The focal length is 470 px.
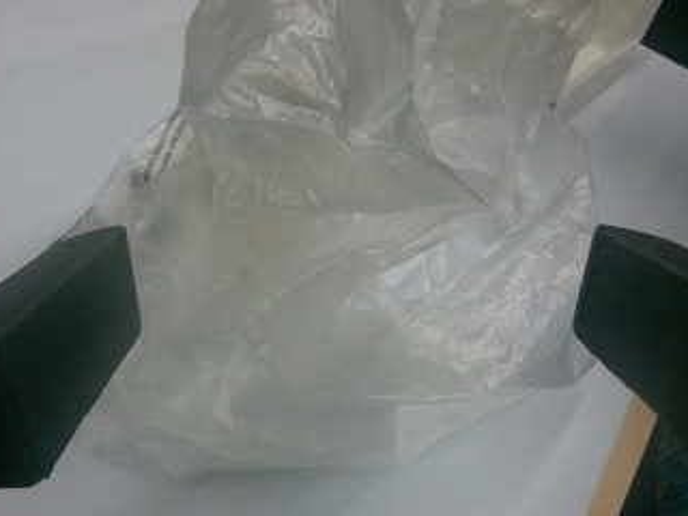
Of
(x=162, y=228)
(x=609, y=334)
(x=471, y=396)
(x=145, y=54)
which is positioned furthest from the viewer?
(x=145, y=54)

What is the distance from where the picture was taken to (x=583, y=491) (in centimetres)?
23.1

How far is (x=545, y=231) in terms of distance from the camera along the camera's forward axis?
0.709ft

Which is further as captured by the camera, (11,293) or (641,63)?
(641,63)

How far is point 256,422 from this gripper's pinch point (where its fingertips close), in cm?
10.7

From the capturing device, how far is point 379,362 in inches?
6.90

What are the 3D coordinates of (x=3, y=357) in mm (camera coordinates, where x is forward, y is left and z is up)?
(50, 38, -11)

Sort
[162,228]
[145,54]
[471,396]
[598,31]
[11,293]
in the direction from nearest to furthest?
1. [11,293]
2. [471,396]
3. [162,228]
4. [145,54]
5. [598,31]

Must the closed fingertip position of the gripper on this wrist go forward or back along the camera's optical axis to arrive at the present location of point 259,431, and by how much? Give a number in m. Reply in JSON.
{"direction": "forward", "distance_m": 0.074}

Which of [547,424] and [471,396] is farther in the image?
[547,424]

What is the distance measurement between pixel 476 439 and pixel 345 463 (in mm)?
69

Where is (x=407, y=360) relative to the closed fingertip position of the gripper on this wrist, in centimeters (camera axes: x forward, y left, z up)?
(6.7, -1.9, -3.7)

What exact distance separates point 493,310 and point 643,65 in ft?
1.79

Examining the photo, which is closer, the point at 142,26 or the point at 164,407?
the point at 164,407

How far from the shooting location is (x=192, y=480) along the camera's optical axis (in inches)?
7.27

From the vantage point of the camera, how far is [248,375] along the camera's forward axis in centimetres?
19.8

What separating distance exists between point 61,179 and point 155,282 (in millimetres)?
92

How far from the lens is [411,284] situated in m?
0.28

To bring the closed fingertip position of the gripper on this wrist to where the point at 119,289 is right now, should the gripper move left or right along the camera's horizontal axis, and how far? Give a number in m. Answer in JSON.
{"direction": "left", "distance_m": 0.043}

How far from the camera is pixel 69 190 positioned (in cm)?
24.6

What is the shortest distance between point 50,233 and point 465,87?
0.28 meters

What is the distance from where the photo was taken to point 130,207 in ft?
0.74

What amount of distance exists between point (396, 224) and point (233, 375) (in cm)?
10.0

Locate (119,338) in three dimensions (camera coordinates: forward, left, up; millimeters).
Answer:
(76, 37, -13)

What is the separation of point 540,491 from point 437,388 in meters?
0.10

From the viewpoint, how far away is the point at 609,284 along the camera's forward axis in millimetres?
86

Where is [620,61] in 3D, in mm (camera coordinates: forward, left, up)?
(560, -325, 232)
